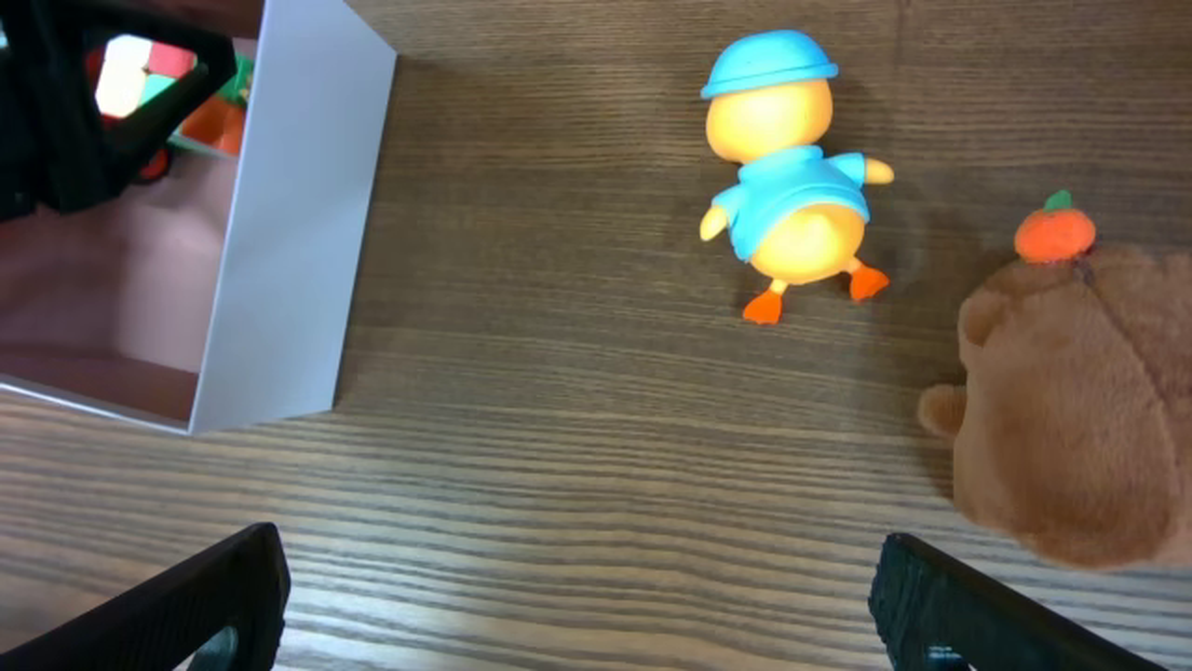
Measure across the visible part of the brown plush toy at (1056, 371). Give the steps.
Physical size ≈ 12.2 cm
Endpoints: (1056, 209), (1056, 561)
Apparent size = 561 - 209 = 352 px
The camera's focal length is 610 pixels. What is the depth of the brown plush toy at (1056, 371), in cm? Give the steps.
Distance from the camera = focal length * physical size / apparent size = 610 * 12.2 / 352 = 21.1 cm
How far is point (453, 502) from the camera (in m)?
0.302
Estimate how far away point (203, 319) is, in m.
0.330
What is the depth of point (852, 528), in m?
0.268
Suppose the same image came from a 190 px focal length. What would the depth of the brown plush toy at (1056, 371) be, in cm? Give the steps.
Distance from the camera = focal length * physical size / apparent size = 190 * 12.2 / 352 = 6.6 cm
